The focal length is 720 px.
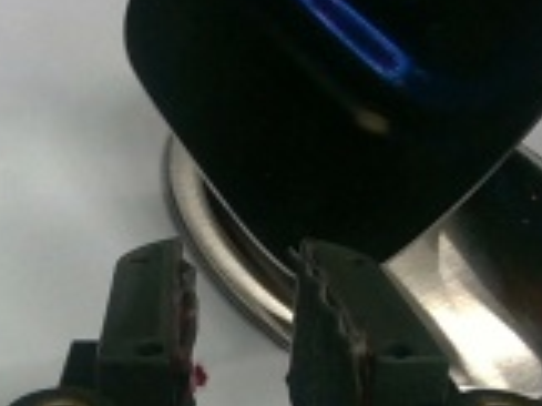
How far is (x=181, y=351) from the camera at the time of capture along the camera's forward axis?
3.04 inches

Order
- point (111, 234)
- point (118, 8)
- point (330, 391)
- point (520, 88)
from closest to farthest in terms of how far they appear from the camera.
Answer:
point (330, 391) → point (520, 88) → point (111, 234) → point (118, 8)

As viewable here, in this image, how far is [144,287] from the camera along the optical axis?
88mm

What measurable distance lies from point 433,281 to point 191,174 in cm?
7.0

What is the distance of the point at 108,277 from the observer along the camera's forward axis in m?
0.17

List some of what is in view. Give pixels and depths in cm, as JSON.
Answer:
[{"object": "ladle bowl", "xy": [400, 51], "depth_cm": 14.8}]

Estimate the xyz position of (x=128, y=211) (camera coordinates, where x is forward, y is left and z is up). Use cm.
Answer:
(18.4, 3.7, -0.2)

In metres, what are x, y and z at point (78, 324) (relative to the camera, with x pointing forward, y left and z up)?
(0.150, 0.042, -0.026)

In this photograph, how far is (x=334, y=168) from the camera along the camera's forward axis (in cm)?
14.9

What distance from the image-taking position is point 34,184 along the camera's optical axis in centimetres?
18.0

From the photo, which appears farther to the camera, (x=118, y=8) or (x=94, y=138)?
(x=118, y=8)

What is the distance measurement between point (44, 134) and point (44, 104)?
15mm

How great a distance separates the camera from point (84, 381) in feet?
0.26

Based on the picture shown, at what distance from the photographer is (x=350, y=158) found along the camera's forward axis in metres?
0.15

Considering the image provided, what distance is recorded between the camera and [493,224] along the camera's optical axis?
22.4 cm

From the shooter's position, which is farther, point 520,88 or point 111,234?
point 111,234

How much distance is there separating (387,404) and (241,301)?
9.5 centimetres
